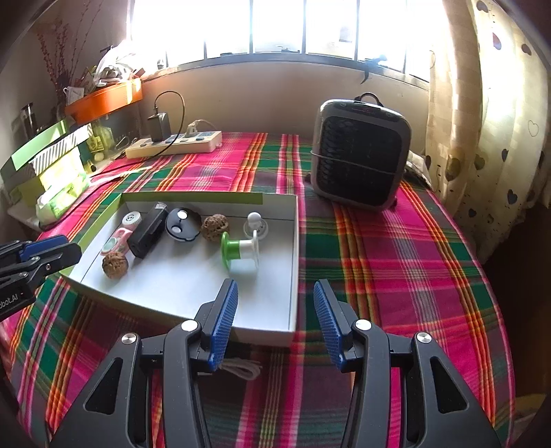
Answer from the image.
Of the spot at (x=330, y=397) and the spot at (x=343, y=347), the spot at (x=330, y=397) is lower.
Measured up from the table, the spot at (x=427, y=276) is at 0 cm.
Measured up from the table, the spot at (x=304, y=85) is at 13 cm.
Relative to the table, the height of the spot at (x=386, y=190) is 4 cm.
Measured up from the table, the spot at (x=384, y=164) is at 7 cm.
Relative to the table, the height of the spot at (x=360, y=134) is 10 cm.
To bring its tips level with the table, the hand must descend 4 cm.
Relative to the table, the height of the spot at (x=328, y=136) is 9 cm.
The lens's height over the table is 16 cm.
